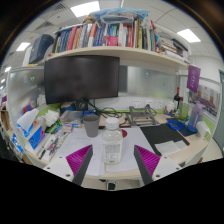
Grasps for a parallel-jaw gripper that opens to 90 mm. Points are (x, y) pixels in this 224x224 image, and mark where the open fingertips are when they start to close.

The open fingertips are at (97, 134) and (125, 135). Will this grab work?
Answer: No

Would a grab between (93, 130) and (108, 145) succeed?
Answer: No

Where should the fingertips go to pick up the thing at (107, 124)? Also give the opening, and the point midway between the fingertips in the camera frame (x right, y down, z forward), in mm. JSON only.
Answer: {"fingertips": [[99, 128], [125, 130]], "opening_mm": 78, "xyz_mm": [-1, 53, 254]}

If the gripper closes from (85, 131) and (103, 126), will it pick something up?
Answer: No

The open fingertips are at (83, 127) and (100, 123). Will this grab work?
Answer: Yes

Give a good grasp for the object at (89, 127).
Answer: [[83, 127], [101, 124]]

